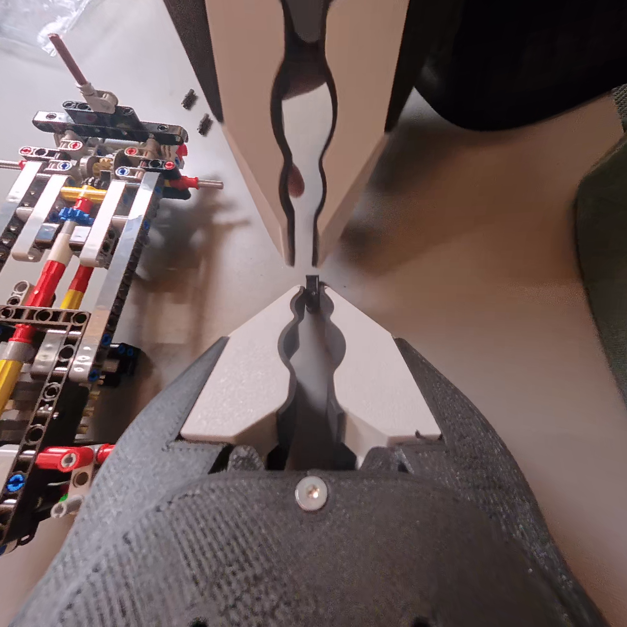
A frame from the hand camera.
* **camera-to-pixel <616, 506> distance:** 11.1 centimetres
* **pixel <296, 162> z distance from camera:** 18.8 centimetres
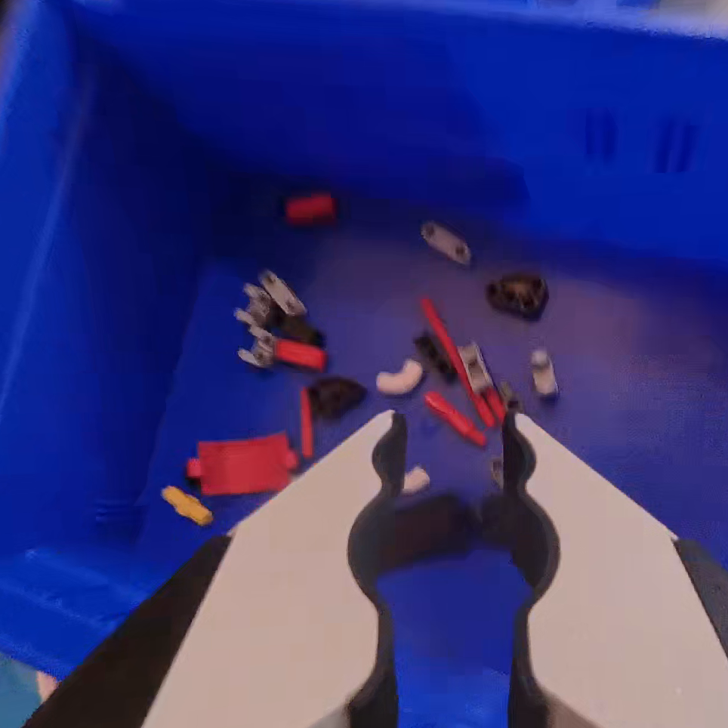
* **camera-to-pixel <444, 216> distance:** 27.6 centimetres
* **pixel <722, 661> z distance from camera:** 6.3 centimetres
